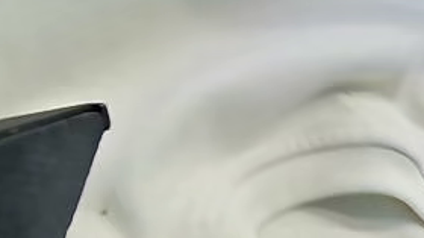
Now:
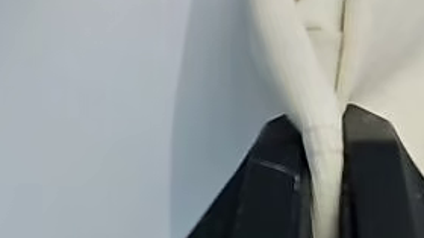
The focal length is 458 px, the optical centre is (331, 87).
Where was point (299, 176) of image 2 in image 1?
on the gripper
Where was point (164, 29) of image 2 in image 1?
out of view
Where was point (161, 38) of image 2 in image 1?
out of view
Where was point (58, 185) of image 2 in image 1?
out of view
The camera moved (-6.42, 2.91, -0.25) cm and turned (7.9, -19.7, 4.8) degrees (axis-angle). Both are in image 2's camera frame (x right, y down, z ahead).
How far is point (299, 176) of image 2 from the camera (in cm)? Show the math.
Match in image 1: it moves with the camera, so can't triangulate
Depth by eye ≈ 6.8 cm
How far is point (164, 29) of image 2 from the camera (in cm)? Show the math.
Match in image 1: out of view, so can't triangulate
Depth by eye ≈ 13.0 cm
